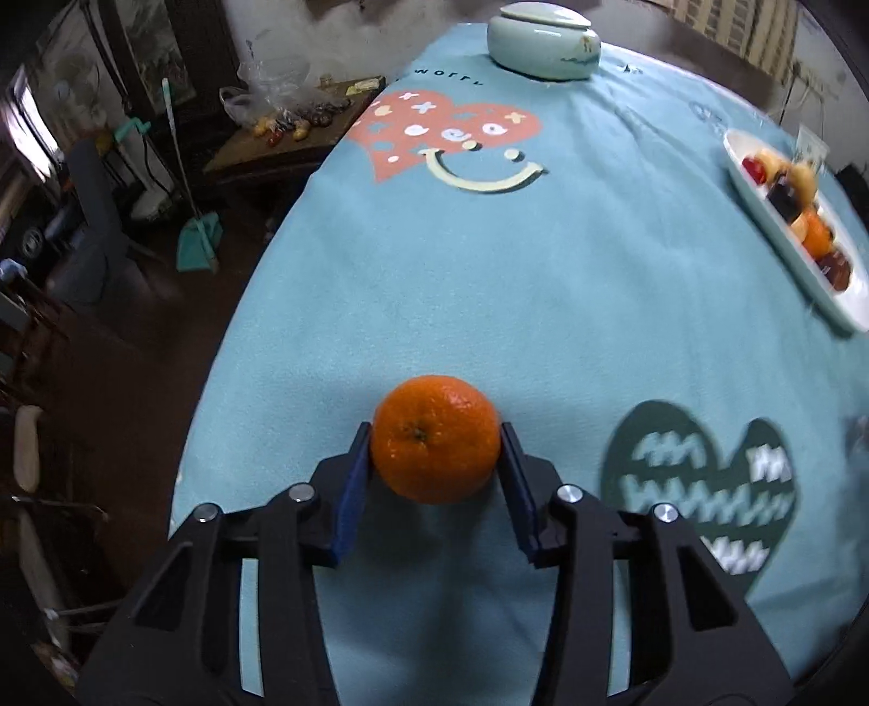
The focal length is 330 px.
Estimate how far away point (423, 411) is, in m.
0.099
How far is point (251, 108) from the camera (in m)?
0.687
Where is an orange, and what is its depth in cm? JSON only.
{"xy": [435, 432], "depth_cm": 9.6}
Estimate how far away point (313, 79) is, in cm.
86.8
